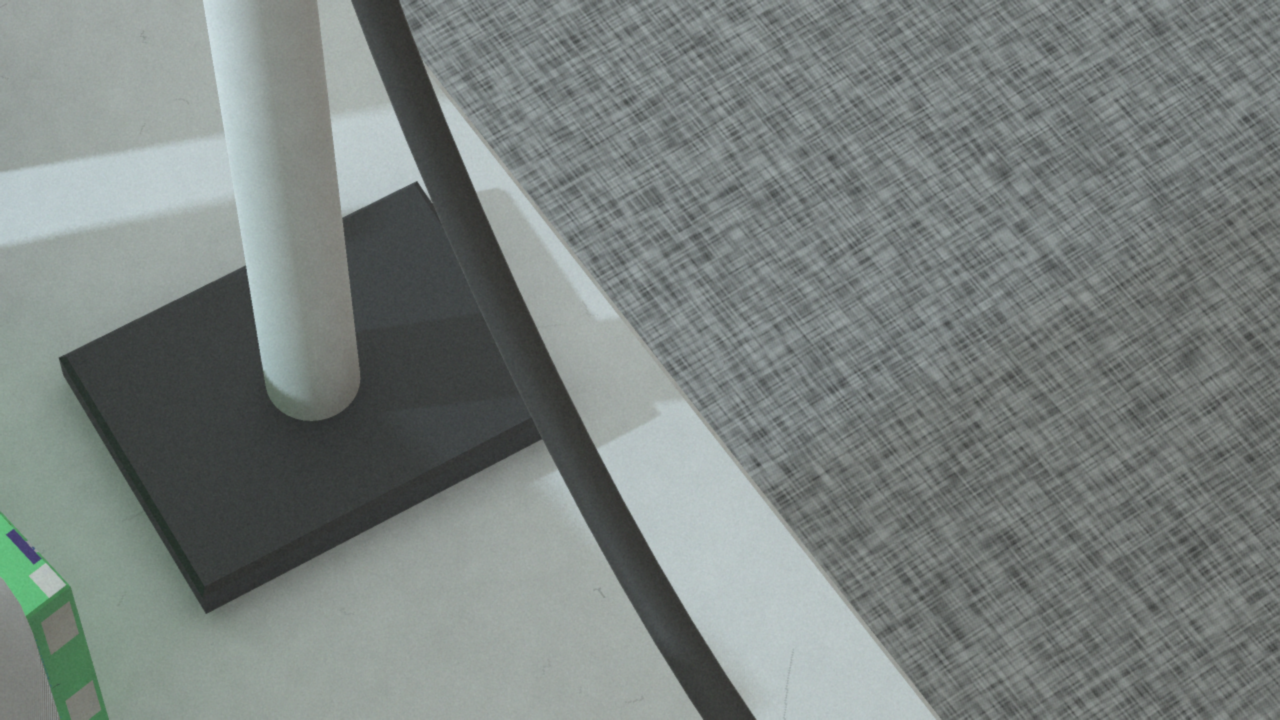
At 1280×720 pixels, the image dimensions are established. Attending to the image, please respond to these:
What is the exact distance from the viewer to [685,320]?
2.00 m

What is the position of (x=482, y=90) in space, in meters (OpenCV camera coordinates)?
(-0.091, -0.155, 2.070)

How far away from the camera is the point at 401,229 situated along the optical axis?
1109mm

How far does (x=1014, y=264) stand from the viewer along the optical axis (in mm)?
2017

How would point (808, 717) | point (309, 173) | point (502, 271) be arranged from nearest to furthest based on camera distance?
point (502, 271) → point (309, 173) → point (808, 717)

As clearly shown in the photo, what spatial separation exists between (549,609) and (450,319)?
97mm

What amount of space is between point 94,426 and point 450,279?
0.384ft

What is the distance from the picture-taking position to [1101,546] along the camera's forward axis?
193.0cm

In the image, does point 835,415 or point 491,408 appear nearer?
point 491,408

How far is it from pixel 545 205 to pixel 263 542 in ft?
3.24

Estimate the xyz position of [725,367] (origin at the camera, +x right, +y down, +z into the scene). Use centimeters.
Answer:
(4.7, 0.4, 198.2)

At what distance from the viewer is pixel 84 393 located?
1.08 metres

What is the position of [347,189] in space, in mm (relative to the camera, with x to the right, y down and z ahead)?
(-92, -54, 1134)

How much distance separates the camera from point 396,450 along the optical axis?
3.514 feet

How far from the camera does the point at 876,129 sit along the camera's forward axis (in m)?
2.06

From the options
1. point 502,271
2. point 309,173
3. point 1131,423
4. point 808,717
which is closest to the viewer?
point 502,271

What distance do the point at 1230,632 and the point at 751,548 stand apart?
2.897ft

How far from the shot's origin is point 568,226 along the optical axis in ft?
6.65

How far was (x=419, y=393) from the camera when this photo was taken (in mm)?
1081

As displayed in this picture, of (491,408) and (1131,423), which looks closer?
(491,408)

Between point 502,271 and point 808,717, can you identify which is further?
point 808,717

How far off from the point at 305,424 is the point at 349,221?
72mm

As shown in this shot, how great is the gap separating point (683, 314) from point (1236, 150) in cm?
33.6
